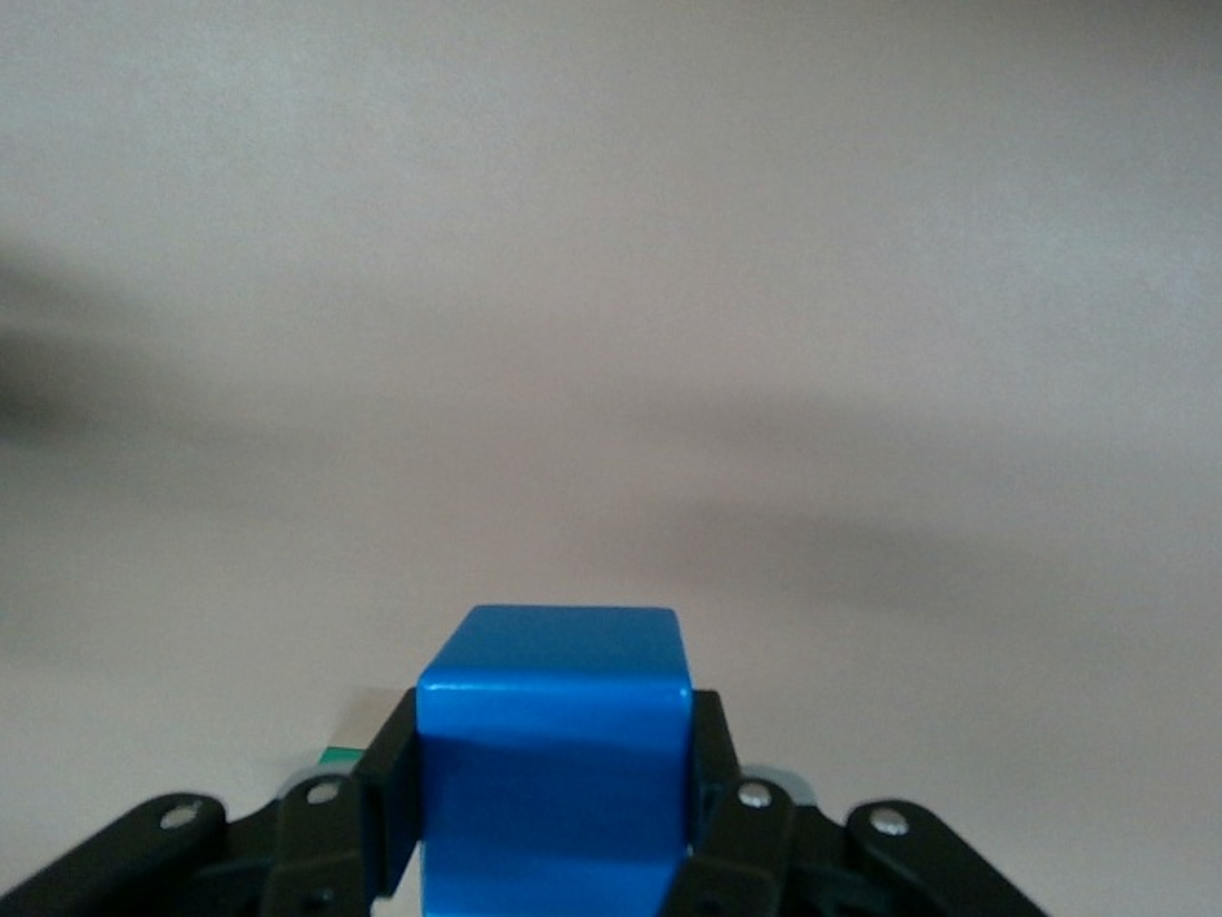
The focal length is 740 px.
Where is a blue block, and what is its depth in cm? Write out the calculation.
Position in the image: (554, 711)
Edge pixels: (422, 761), (686, 761)
Span in pixels = 686 - 422 = 264 px
Physical span ≈ 4.8 cm
Distance = focal length × physical span / span in pixels = 740 × 4.8 / 264 = 13.5 cm
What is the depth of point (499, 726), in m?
0.132
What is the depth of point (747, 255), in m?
0.441
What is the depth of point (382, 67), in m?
0.406
